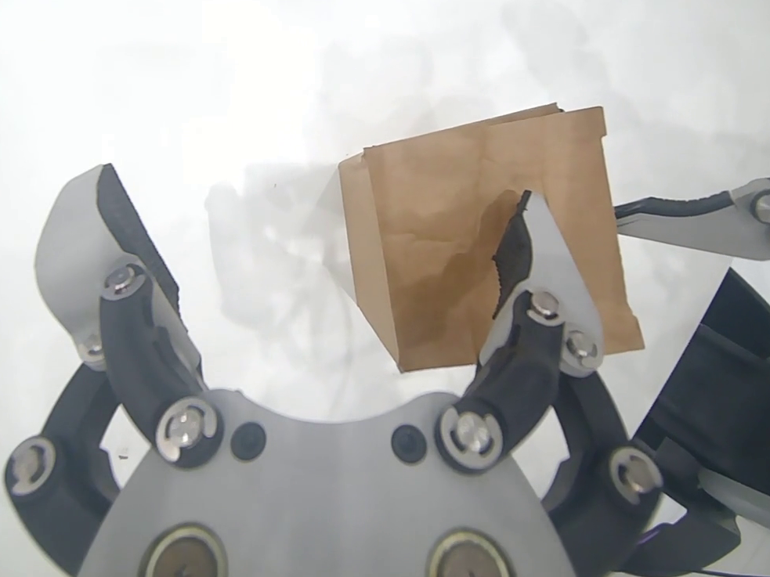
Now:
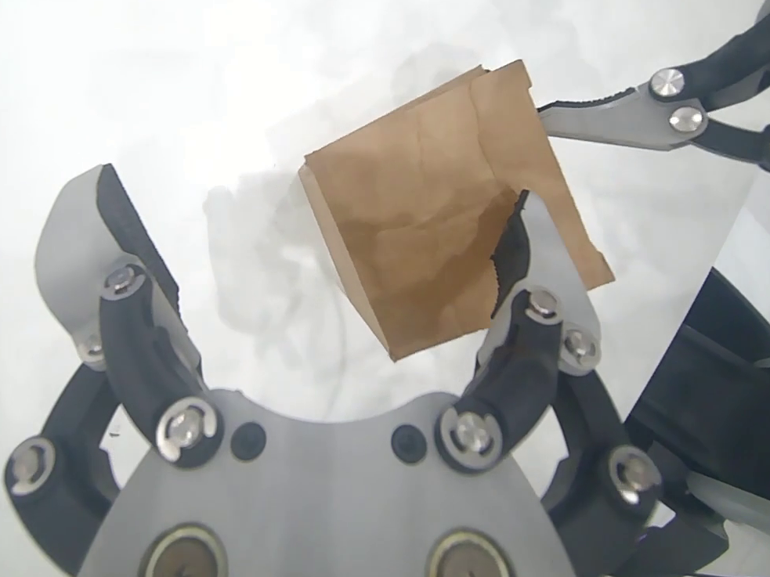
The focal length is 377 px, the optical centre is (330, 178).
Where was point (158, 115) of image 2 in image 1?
[163, 113]
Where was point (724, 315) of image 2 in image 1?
[739, 314]
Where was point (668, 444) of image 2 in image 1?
[680, 441]
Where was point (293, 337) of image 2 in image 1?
[300, 337]
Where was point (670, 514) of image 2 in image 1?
[682, 511]
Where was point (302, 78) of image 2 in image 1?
[309, 74]
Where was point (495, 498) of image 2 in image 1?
on the gripper
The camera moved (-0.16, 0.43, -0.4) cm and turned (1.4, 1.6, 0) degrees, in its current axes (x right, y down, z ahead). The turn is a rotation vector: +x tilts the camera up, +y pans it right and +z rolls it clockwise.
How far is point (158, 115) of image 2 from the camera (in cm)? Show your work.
Match in image 1: (163, 113)
Lens distortion: small
Without the rotation = (163, 113) rotated by (-1.4, -1.6, 0) degrees = (151, 122)
Parallax in x = 151 − 158 = -7 px, too small to triangulate
Depth by eye ≈ 20.4 cm
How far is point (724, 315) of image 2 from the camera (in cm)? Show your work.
Match in image 1: (739, 314)
Lens distortion: too large to triangulate
Depth by eye ≈ 51.1 cm
